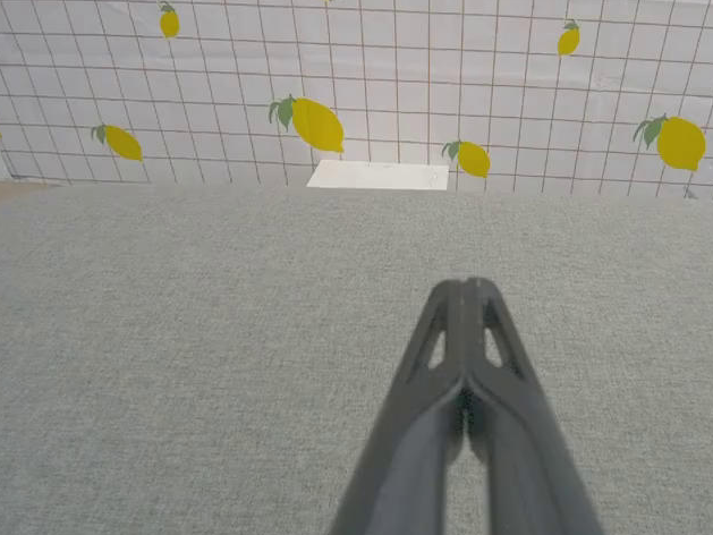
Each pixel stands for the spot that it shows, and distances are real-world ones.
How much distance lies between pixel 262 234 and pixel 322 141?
609 mm

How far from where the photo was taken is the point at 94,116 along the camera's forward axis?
100.6cm

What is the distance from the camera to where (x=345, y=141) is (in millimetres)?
947

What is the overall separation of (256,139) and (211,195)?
0.566 meters

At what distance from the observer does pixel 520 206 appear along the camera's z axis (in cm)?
38.7

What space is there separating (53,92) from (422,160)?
62.0cm

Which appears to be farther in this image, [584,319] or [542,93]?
[542,93]

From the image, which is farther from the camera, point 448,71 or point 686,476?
point 448,71

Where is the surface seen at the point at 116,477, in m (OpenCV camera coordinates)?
(-0.092, 0.082, 0.232)

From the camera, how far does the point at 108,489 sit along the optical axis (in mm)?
228

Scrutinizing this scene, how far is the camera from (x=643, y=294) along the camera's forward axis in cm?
29.2

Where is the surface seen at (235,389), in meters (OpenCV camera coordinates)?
(-0.054, 0.055, 0.263)

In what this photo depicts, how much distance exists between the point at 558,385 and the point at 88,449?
0.656 feet

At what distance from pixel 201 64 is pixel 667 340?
2.766ft

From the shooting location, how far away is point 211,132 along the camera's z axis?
0.984 meters

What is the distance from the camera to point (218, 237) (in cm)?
38.0

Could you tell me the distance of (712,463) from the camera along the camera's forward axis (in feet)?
0.671

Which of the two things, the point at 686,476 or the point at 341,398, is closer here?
the point at 686,476

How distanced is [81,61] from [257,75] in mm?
286

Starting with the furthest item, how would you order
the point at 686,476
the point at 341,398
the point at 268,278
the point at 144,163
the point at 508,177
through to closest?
1. the point at 144,163
2. the point at 508,177
3. the point at 268,278
4. the point at 341,398
5. the point at 686,476

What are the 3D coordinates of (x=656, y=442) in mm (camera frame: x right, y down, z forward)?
(123, 73, 215)

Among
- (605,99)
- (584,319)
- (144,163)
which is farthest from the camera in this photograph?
(144,163)

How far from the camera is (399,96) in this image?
88.4cm
